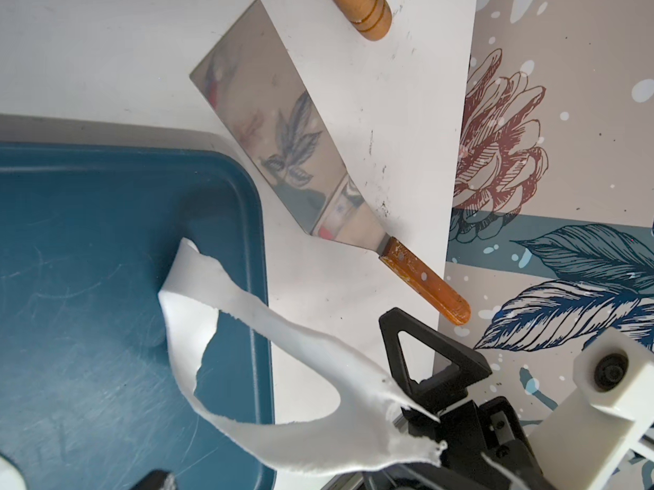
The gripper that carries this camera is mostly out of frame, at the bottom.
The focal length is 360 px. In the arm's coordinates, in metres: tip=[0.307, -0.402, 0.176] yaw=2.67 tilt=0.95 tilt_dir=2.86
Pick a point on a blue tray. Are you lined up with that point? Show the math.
Blue tray: pixel (12, 248)
Spot straight below the gripper: (103, 331)
Offset right in the image: about -0.025 m
Offset up in the image: about 0.045 m
Image right, in the arm's axes = (cos(yaw), sin(yaw)) = (cos(2.67), sin(2.67)) = (-0.891, 0.454)
Image up, in the arm's axes = (-sin(yaw), cos(yaw)) = (-0.454, -0.891)
Move = offset right * image right + offset up * image up = -0.025 * (-0.891, 0.454) + 0.045 * (-0.454, -0.891) = (0.002, -0.051) m
New position = tip + move = (0.307, -0.402) + (0.002, -0.051) = (0.309, -0.453) m
Length of the move = sqrt(0.002^2 + (-0.051)^2) = 0.051 m
Lined up (within 0.02 m)? 0.051 >= 0.02, so no
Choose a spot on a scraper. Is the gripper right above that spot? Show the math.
Scraper: pixel (249, 81)
Spot straight below the gripper: (103, 331)
Offset right in the image: about 0.107 m
Offset up in the image: about 0.122 m
Image right, in the arm's axes = (cos(yaw), sin(yaw)) = (cos(2.67), sin(2.67)) = (-0.891, 0.454)
Image up, in the arm's axes = (-sin(yaw), cos(yaw)) = (-0.454, -0.891)
Move = offset right * image right + offset up * image up = 0.107 * (-0.891, 0.454) + 0.122 * (-0.454, -0.891) = (-0.151, -0.060) m
New position = tip + move = (0.307, -0.402) + (-0.151, -0.060) = (0.156, -0.462) m
Length of the move = sqrt((-0.151)^2 + (-0.060)^2) = 0.162 m
Lined up (within 0.02 m)? 0.162 >= 0.02, so no
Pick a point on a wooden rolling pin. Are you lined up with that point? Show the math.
Wooden rolling pin: pixel (359, 8)
Spot straight below the gripper: (103, 331)
Offset right in the image: about 0.193 m
Offset up in the image: about 0.176 m
Image right, in the arm's axes = (cos(yaw), sin(yaw)) = (cos(2.67), sin(2.67)) = (-0.891, 0.454)
Image up, in the arm's axes = (-sin(yaw), cos(yaw)) = (-0.454, -0.891)
Move = offset right * image right + offset up * image up = 0.193 * (-0.891, 0.454) + 0.176 * (-0.454, -0.891) = (-0.252, -0.069) m
New position = tip + move = (0.307, -0.402) + (-0.252, -0.069) = (0.055, -0.471) m
Length of the move = sqrt((-0.252)^2 + (-0.069)^2) = 0.261 m
Lined up (within 0.02 m)? 0.261 >= 0.02, so no
